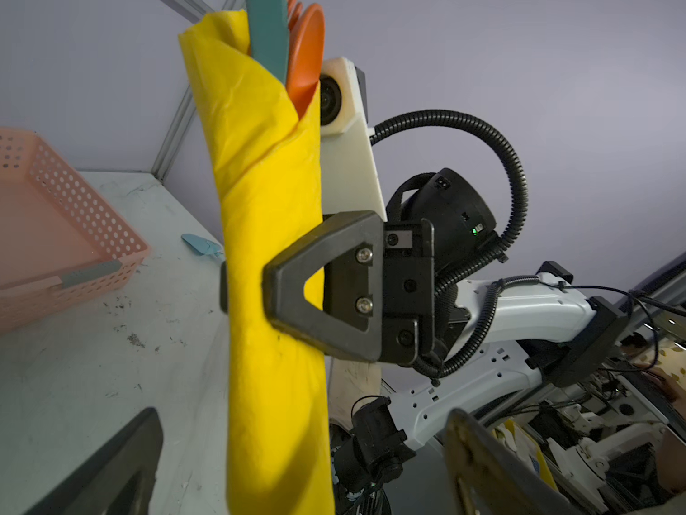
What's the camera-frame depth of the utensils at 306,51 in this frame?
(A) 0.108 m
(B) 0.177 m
(A) 0.108 m
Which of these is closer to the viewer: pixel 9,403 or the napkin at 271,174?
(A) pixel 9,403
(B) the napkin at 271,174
(B) the napkin at 271,174
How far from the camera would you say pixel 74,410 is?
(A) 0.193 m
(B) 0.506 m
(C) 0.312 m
(C) 0.312 m
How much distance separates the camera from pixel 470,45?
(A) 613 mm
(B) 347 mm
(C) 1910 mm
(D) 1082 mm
(A) 613 mm
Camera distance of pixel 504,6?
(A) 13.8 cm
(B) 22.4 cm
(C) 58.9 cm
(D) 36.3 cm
(C) 58.9 cm
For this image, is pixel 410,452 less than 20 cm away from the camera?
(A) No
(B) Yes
(A) No
